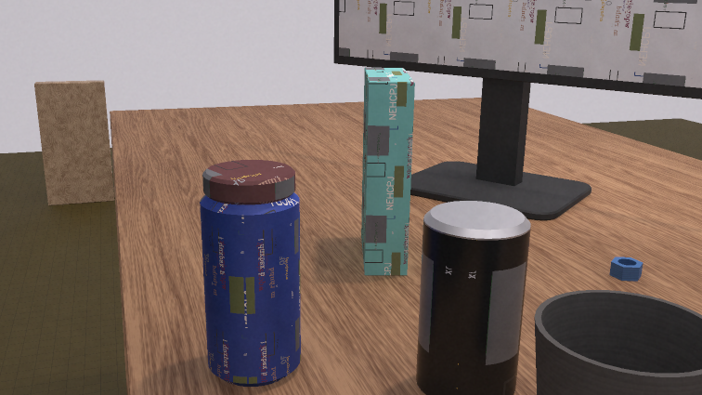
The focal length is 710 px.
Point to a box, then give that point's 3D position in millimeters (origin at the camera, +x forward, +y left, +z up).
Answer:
[386,170], at (629, -31, 24)

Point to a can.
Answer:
(471,304)

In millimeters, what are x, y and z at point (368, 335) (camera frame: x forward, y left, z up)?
(545, -13, -106)

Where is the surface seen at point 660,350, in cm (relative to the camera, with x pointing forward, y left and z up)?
(35.1, -15.4, -7.6)

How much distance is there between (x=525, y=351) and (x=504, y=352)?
0.094 meters

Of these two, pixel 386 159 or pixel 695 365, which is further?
pixel 386 159

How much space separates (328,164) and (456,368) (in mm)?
647

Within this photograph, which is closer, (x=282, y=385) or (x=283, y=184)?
(x=283, y=184)

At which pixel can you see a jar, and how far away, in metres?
(252, 270), 0.445 metres

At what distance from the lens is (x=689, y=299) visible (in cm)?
61.5

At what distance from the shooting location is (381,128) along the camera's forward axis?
618 millimetres

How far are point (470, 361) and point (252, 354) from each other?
0.139 meters

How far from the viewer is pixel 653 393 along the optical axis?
0.285 m

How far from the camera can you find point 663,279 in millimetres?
658

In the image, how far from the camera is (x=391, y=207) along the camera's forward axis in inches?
25.14

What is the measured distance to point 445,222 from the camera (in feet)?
1.396

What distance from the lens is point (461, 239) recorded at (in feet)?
1.360

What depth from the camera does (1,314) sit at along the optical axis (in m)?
2.416

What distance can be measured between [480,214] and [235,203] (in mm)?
151

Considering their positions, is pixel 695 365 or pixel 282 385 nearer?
pixel 695 365

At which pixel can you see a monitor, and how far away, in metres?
(539, 45), 0.850 metres
